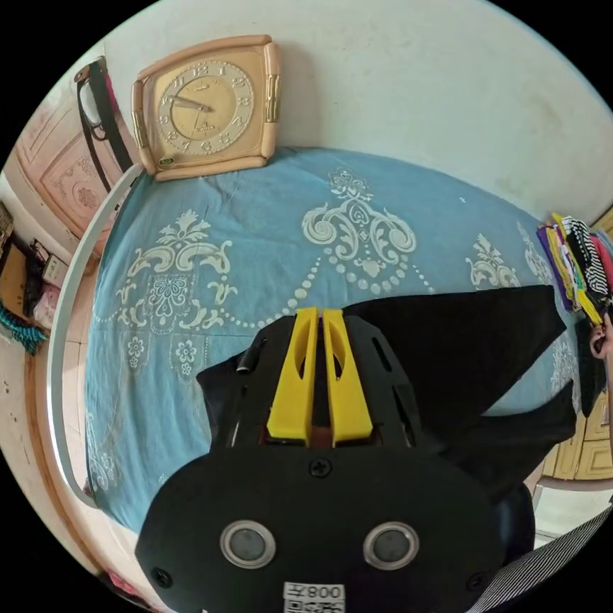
(1) Which object, the spot at (234, 195) or the spot at (395, 286), has more distance to the camera?
Solution: That would be the spot at (234, 195).
(2) please estimate depth for the spot at (332, 222)
Solution: Depth: 35.5 centimeters.
(3) Quick one: depth of the spot at (181, 279)?
Solution: It's roughly 30.7 centimeters from the lens.
(4) Camera-wise, the spot at (453, 193) or the spot at (176, 273), which is closer?
Solution: The spot at (176, 273).
(5) From where this photo was taken, how far away is the spot at (171, 291)?
Solution: Its depth is about 29.9 centimeters.
